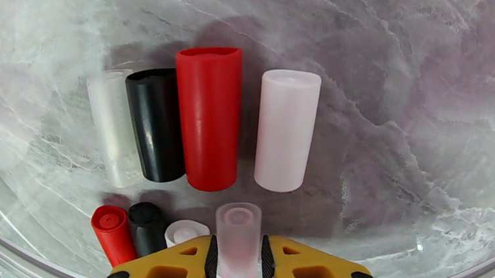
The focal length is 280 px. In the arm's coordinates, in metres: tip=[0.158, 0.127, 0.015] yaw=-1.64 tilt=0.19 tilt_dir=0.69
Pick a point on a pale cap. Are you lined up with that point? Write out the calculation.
Pale cap: pixel (237, 223)
Where the gripper would land: (244, 242)
Error right in the picture ≈ -0.003 m
Error up in the picture ≈ 0.007 m
Picture right, in the arm's axes = (cos(yaw), sin(yaw)) = (cos(-1.64), sin(-1.64)) = (-0.069, -0.998)
Picture up, in the arm's axes = (-sin(yaw), cos(yaw)) = (0.998, -0.069)
Move = error right × picture right + error up × picture up = -0.003 × (-0.069, -0.998) + 0.007 × (0.998, -0.069) = (0.007, 0.003) m
New position = tip + move = (0.158, 0.127) + (0.007, 0.003) = (0.165, 0.130) m
Length of the move = √(0.007² + 0.003²) = 0.008 m
Lined up (within 0.02 m)? 0.008 < 0.02, so yes
